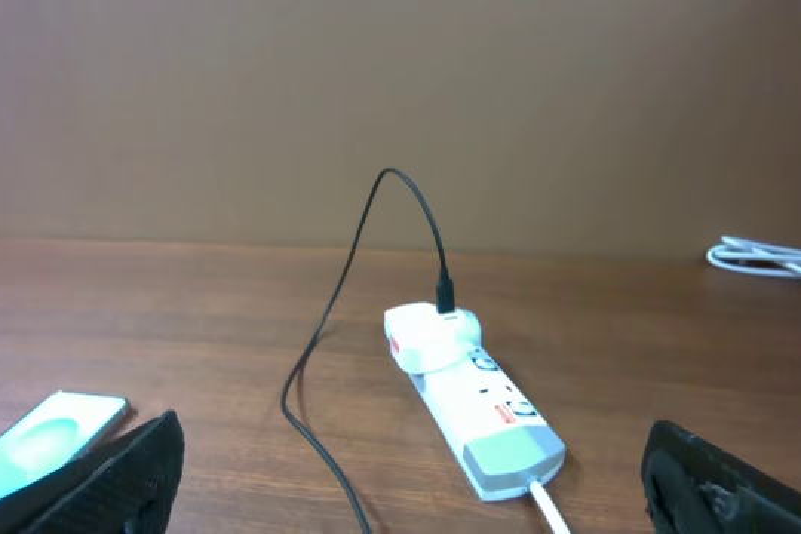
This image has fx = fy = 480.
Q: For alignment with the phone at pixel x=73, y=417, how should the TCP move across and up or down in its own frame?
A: left: 0.251 m / down: 0.175 m
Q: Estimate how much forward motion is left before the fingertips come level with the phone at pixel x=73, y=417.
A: 0.198 m
